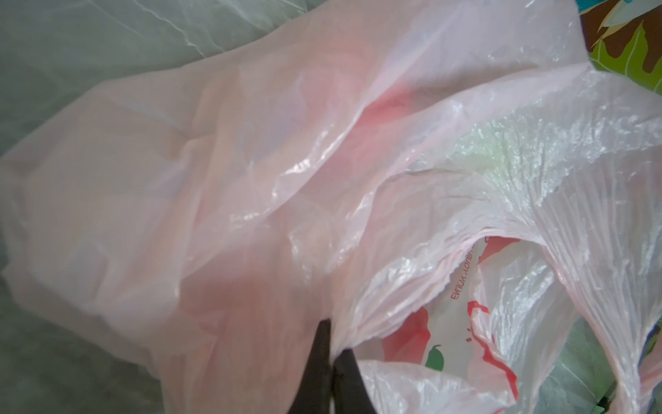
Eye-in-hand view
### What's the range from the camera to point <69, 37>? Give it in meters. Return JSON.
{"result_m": 0.112}

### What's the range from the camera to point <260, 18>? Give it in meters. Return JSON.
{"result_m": 0.160}

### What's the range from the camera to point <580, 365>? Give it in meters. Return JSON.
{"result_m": 0.292}

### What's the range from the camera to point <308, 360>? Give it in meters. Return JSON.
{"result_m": 0.073}

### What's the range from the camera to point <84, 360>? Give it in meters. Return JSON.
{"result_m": 0.098}

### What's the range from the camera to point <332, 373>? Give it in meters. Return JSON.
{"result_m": 0.069}

